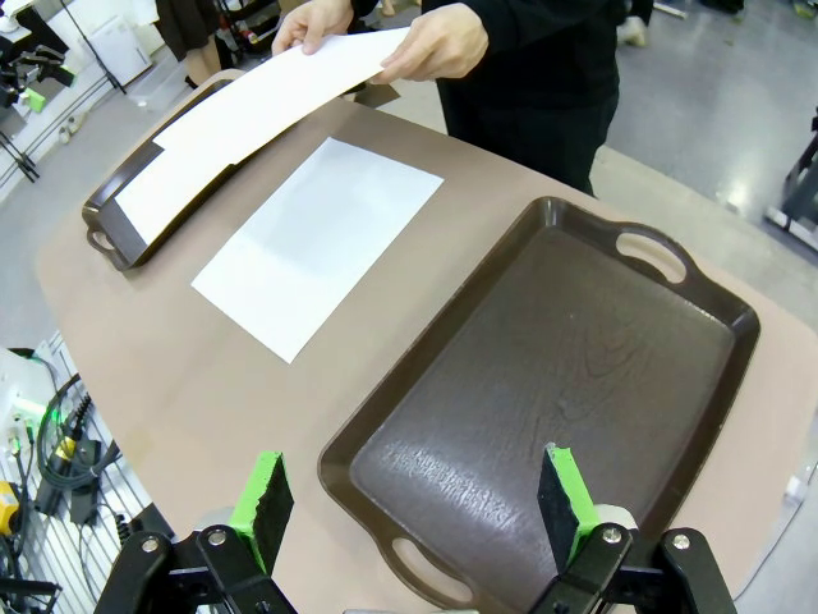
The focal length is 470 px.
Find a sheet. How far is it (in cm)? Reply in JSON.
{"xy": [283, 274], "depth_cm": 59.5}
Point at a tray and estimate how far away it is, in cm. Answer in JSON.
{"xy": [569, 344], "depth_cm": 42.3}
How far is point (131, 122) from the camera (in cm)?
258.5
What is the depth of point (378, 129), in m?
0.665
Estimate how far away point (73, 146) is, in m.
2.880
